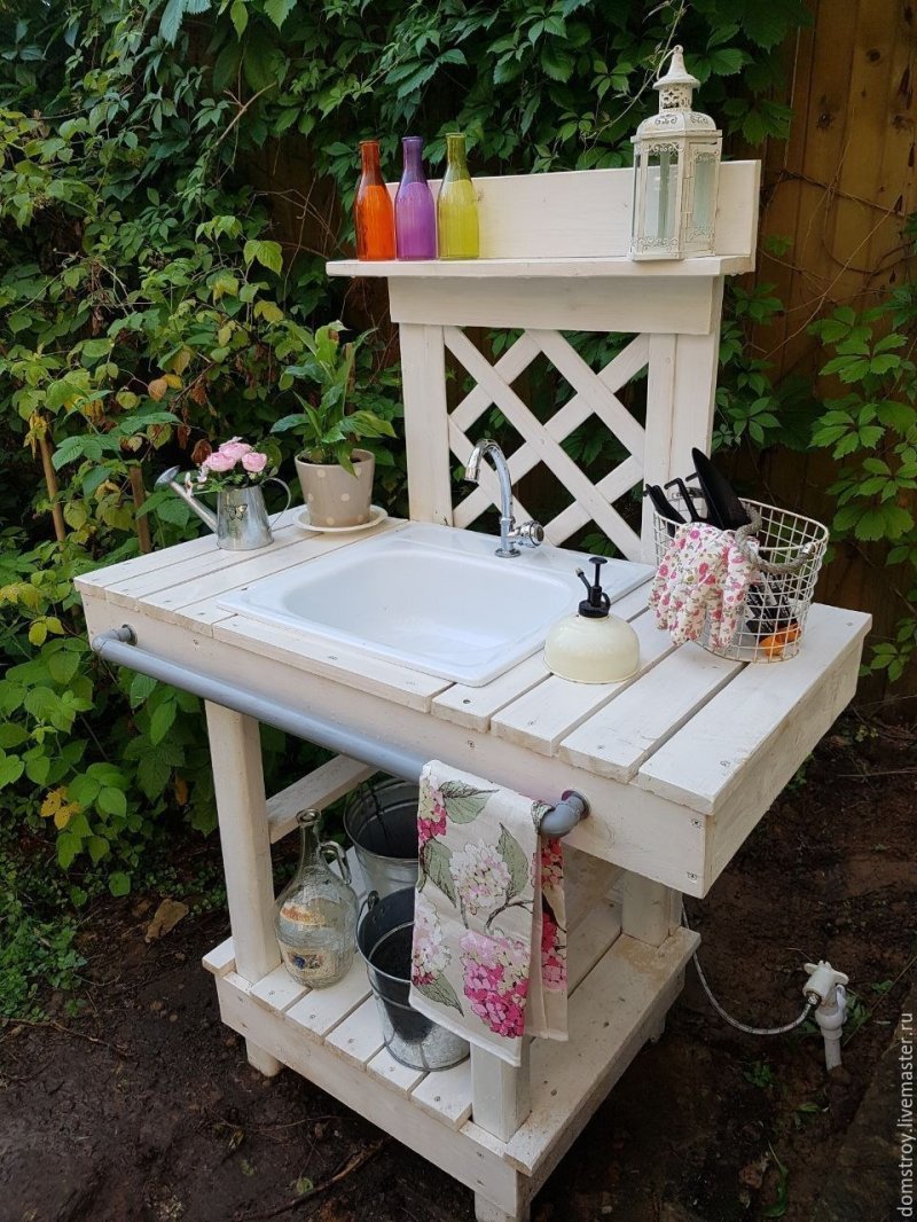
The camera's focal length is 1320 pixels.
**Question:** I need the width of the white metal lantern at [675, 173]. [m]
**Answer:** Roughly 0.129 meters.

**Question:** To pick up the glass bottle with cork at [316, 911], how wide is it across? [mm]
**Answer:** Roughly 147 millimeters.

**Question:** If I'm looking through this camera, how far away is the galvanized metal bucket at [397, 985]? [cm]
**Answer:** Roughly 216.5 centimeters.

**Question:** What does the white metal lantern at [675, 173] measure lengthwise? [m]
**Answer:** Roughly 0.322 meters.

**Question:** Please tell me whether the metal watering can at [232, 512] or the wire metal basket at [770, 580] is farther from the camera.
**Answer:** The metal watering can.

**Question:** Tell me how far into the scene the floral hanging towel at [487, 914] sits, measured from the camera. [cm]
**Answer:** Roughly 181.9 centimeters.

